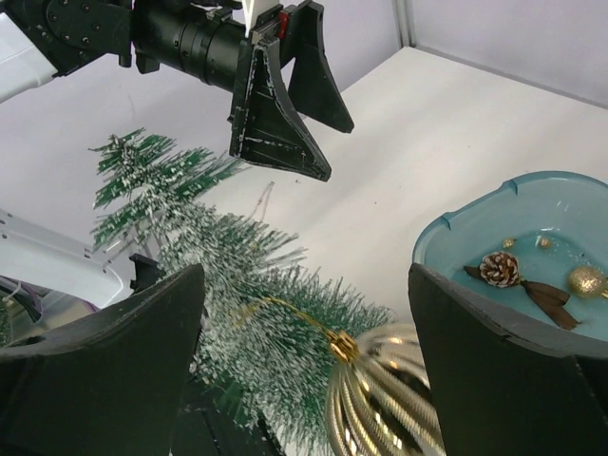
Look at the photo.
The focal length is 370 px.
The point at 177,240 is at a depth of 19 cm.
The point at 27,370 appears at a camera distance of 6 cm.
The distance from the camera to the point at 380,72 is 85 cm.
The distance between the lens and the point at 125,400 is 9 cm.
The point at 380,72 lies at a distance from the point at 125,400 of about 89 cm.
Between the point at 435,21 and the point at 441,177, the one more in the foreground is the point at 441,177.
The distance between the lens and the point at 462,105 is 70 cm.
